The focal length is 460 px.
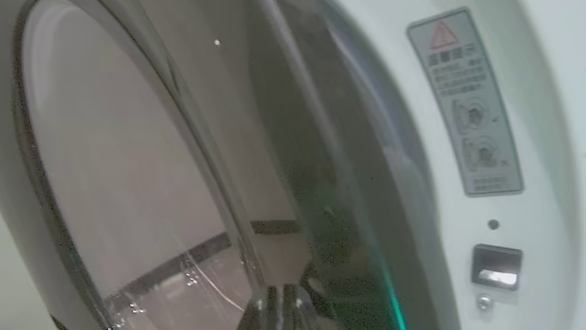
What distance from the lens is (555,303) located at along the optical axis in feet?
0.70

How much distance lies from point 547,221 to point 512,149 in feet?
0.12

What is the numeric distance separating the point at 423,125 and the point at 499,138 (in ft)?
0.12

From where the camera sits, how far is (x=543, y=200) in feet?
0.70

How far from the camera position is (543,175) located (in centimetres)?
21.1

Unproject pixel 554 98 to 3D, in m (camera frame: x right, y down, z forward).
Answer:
(0.103, -0.026, 0.190)

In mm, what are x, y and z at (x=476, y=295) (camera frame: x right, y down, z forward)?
(103, 72, 248)

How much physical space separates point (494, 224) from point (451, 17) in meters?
0.10

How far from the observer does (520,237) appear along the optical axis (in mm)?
226

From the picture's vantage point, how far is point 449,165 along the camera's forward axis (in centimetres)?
23.9

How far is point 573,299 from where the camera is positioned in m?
0.20

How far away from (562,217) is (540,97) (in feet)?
0.18

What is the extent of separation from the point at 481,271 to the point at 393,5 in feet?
0.47

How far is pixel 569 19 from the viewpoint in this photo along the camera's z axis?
18.0 cm

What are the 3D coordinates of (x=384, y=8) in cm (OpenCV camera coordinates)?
(4.3, -7.2, 23.6)

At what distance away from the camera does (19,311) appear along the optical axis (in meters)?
0.68

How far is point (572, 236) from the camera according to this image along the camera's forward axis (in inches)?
7.87
